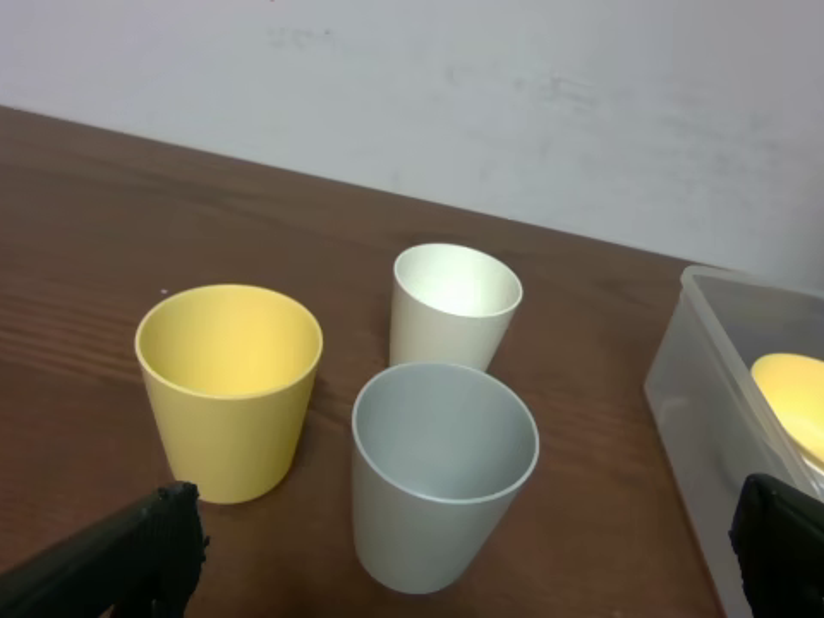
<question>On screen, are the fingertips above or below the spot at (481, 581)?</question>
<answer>Above.</answer>
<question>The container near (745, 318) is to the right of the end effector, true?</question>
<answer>Yes.</answer>
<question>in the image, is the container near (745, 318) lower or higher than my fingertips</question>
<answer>Higher.</answer>
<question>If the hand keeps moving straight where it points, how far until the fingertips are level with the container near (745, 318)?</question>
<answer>26.7 centimeters.</answer>
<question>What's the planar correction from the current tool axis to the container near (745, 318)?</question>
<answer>19.7 centimeters right, then 9.9 centimeters down.</answer>
